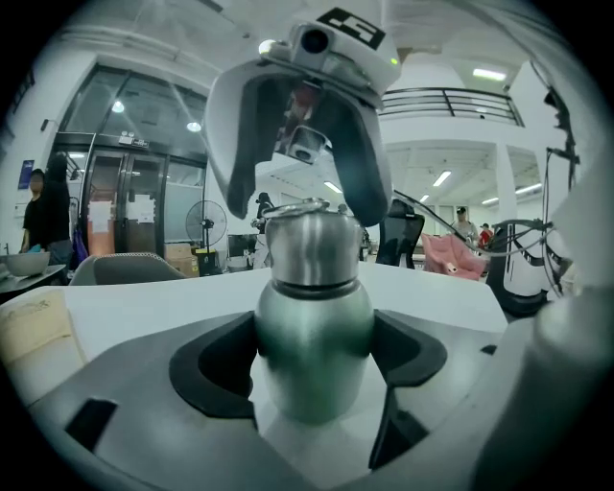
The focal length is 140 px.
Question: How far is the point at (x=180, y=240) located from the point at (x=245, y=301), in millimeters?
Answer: 3406 mm

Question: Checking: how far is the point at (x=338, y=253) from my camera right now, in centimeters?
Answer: 7.1 cm

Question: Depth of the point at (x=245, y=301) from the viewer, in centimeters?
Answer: 25.6 cm

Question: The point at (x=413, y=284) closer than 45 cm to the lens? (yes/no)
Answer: Yes

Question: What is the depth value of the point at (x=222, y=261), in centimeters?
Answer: 257.8 cm

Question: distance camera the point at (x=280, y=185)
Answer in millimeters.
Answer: 4137 mm

